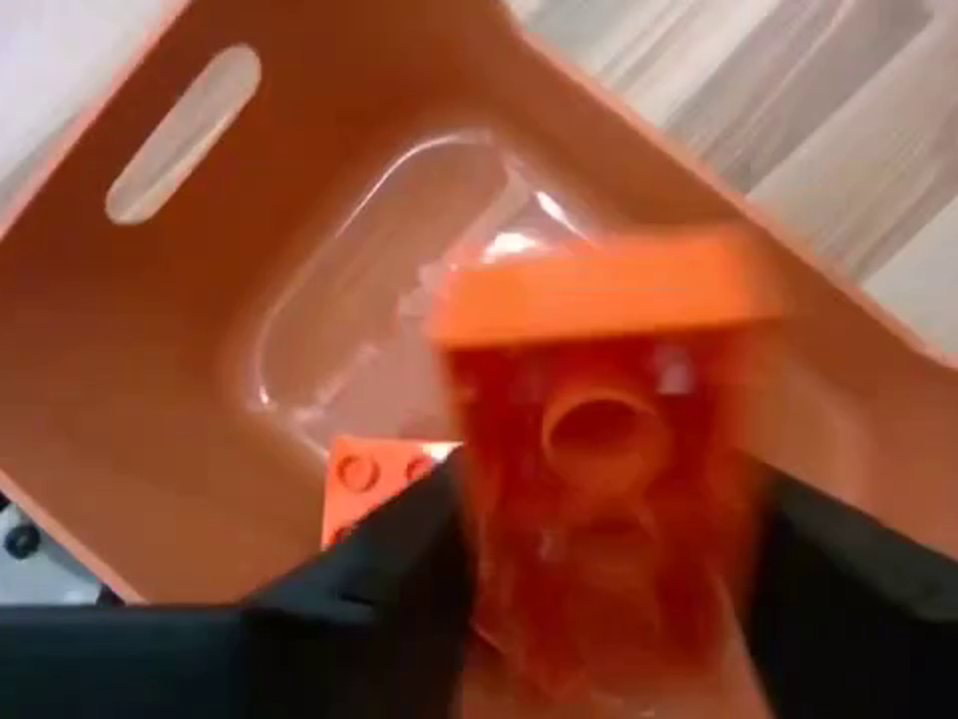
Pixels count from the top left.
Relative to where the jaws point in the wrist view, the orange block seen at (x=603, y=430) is 2.4 cm up.
